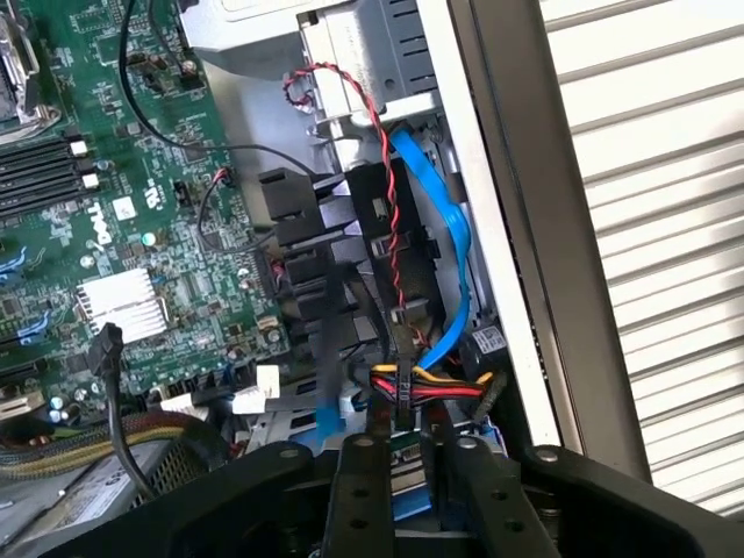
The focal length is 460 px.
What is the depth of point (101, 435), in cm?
22.8
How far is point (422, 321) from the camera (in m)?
0.234
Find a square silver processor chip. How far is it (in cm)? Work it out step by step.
Position in the image: (122, 299)
Edge pixels: (88, 318), (157, 298)
Size in the image = sqrt((157 - 88)^2 + (318 - 298)^2) = 72 px
Real size ≈ 4.6 cm
Distance = focal length * real size / size in the image = 460 * 4.6 / 72 = 29.4 cm
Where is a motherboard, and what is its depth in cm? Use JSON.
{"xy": [101, 247], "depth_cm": 29.8}
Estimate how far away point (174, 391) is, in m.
0.306
